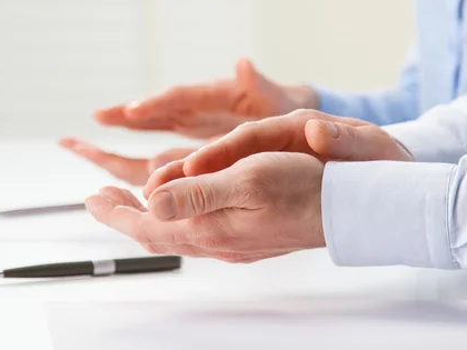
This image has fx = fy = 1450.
(1) dist the black pen located at (96, 268) to the shirt cuff located at (387, 213), in centimetres? Round it. Number only.
Solution: 19
(2) Tell me how wide the shirt cuff located at (387, 213) is. I need it in centimetres. Round it. Number only.
Solution: 8
